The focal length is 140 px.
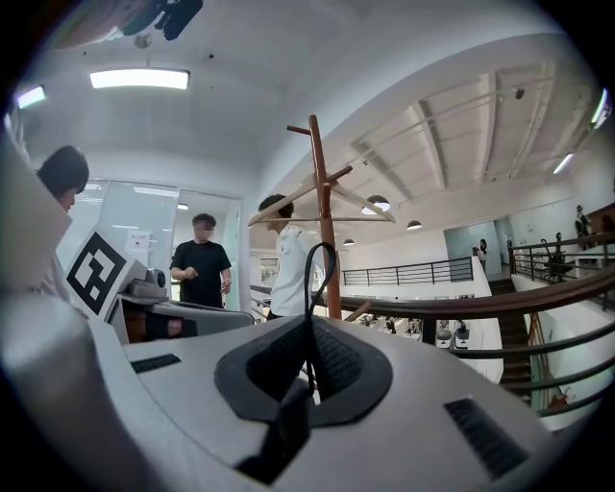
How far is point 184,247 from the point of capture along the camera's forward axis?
43.48 inches

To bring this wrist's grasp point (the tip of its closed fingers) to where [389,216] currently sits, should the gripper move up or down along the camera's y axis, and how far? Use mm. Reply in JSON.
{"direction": "up", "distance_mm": 136}

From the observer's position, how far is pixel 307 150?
1.14 m

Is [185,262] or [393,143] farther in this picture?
[393,143]

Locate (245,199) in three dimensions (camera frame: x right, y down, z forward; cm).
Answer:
(-103.3, -72.6, 218.2)

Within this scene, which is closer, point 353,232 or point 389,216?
point 389,216

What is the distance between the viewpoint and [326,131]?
3.138 ft

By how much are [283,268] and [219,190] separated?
5.992 feet

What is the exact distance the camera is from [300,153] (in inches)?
48.88

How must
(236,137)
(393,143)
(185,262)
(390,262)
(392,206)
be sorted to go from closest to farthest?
(185,262) < (236,137) < (393,143) < (392,206) < (390,262)

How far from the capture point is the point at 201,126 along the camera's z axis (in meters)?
1.65

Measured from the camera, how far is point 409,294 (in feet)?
16.14

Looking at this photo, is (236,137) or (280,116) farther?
(236,137)

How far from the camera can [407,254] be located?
16.819 feet

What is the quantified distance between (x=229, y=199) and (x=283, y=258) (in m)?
1.73

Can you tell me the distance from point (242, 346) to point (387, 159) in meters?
4.09

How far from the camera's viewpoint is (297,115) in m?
1.43

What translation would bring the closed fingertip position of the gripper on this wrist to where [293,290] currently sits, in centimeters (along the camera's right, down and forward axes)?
(-10.1, 26.4, 85.3)

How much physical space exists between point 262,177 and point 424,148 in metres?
3.58

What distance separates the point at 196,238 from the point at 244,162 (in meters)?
1.78

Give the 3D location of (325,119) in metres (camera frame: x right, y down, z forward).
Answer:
(0.131, -1.036, 0.984)

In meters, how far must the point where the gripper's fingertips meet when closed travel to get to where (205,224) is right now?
1.42

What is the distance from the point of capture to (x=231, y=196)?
2045 mm

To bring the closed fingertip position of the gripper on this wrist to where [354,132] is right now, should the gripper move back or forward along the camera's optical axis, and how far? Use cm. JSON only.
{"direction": "forward", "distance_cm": 79.9}

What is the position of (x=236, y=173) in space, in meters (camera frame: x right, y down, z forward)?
(-1.218, -1.190, 2.150)

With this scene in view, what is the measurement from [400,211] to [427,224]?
1097mm

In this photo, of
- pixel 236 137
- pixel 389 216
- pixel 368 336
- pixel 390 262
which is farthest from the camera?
pixel 390 262
